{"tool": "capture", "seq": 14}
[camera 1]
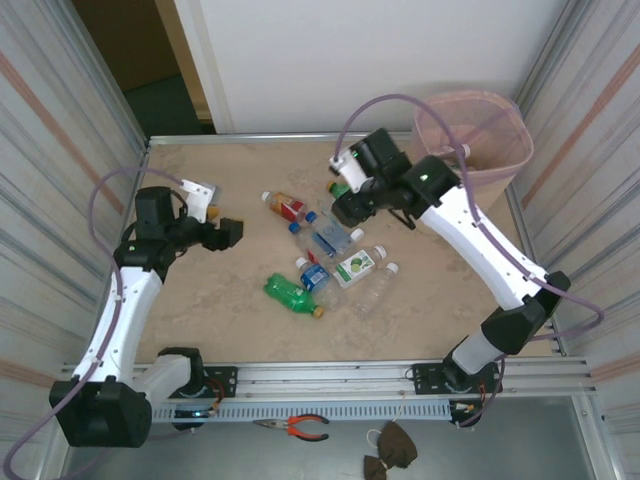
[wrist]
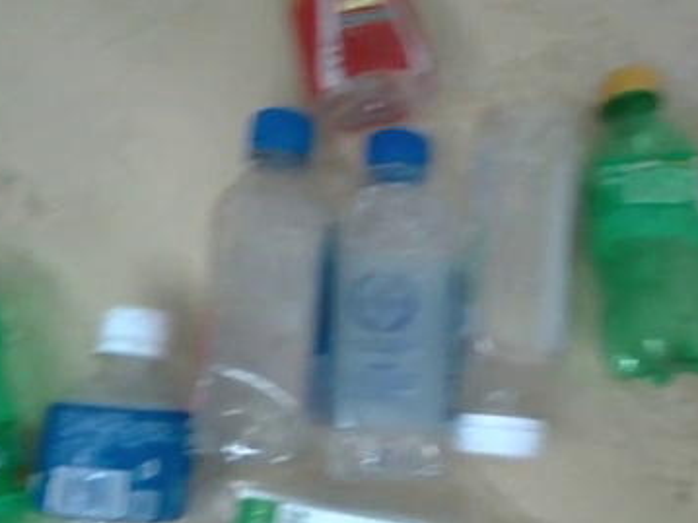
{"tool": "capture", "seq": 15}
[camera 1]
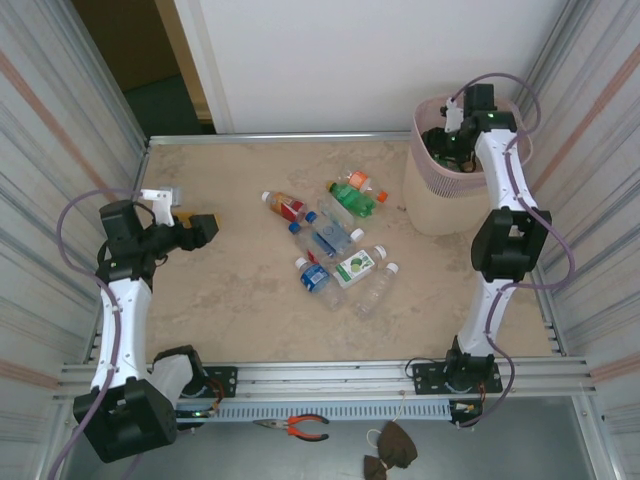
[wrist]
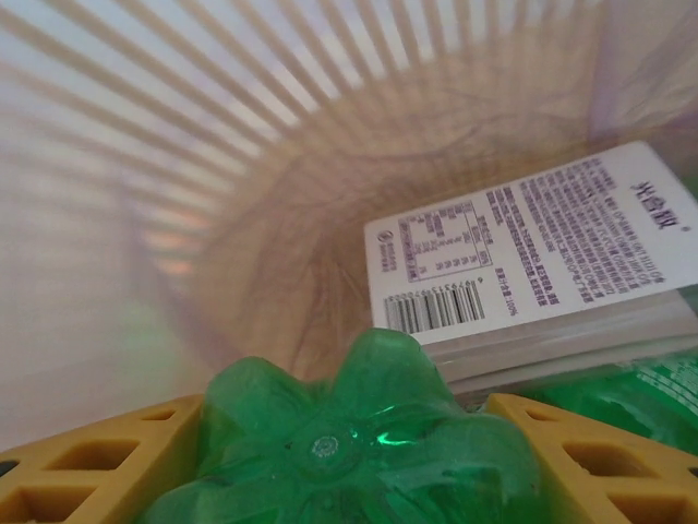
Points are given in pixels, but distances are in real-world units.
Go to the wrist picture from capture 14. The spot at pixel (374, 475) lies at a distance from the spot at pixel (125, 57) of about 10in.
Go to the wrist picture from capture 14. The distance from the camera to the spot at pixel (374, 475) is 13in.
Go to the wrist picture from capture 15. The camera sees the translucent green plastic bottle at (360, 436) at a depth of 3in.
